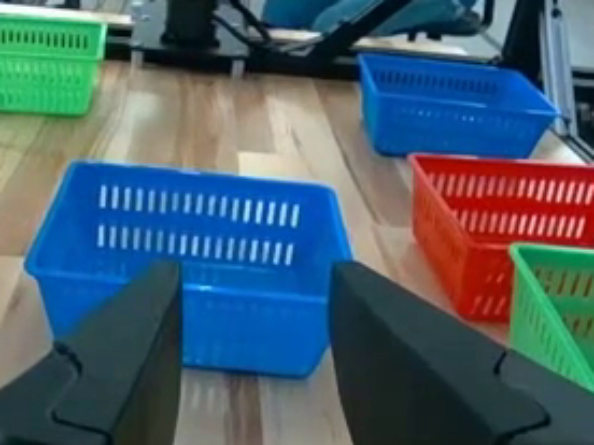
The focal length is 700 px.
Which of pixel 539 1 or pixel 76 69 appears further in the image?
pixel 539 1

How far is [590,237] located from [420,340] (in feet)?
1.57

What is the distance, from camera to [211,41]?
0.74 m

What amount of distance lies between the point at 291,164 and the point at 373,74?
16.0 cm

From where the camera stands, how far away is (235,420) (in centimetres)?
32.6

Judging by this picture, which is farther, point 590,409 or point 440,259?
point 440,259

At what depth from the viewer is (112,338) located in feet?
0.25

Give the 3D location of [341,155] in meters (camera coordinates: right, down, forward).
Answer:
(0.036, -0.057, 0.601)

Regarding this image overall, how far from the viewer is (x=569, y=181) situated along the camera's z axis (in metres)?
0.51

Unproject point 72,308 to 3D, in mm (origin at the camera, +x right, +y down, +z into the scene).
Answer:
(-105, 40, 317)

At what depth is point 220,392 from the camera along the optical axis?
33.8cm

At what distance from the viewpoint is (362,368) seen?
0.09m

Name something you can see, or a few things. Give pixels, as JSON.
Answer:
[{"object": "blue basket", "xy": [190, 254]}]

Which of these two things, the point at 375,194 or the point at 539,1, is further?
the point at 539,1

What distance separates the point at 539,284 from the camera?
39.3 centimetres

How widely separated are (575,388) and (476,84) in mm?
648

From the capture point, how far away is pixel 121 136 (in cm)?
56.5

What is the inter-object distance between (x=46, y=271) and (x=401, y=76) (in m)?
0.46
